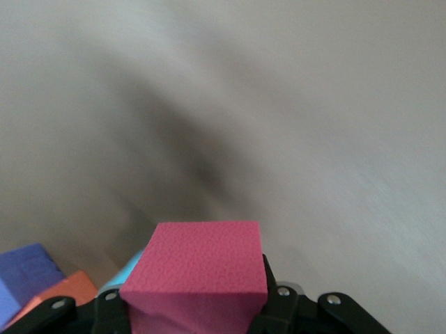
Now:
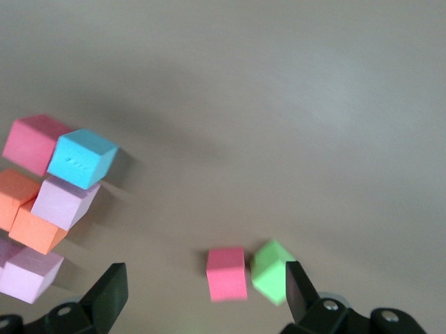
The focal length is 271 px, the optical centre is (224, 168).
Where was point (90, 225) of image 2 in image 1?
out of view
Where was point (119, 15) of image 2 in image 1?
[319, 122]
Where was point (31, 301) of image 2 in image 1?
out of view
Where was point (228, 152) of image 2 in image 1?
out of view
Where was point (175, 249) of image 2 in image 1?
out of view
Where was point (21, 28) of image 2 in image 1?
[179, 105]
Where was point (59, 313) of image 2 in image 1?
on the gripper
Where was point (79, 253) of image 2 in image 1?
out of view
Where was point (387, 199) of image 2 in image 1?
out of view
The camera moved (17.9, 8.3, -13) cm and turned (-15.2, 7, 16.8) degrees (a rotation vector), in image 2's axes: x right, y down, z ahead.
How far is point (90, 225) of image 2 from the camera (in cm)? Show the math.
In image 1: out of view, so can't triangulate
Depth by eye ≈ 47.0 cm
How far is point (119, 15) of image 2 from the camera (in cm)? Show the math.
In image 1: (319, 122)
Lens distortion: small
Without the rotation = (319, 122) rotated by (15.2, -7, -16.8) degrees = (262, 23)
Disparity in x = 262 - 119 = 143 px
Pixels from centre = 262 - 224 = 38 px
Depth = (focal length × move right - pixels from centre × move ahead) / disparity = (271 × 17.9 - 38 × (-13)) / 143 = (4850.9 - (-494)) / 143 = 5344.9 / 143 = 37.4 cm
